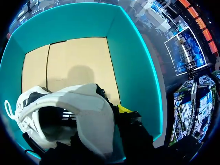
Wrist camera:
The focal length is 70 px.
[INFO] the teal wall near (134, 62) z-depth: 5.0 in.
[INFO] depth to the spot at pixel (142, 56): 4.2 in.
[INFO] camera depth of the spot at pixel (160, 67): 12.9 in.
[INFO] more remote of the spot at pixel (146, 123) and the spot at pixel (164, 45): The spot at pixel (164, 45).
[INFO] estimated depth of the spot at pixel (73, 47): 7.6 in.
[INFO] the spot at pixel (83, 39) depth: 8.2 in.
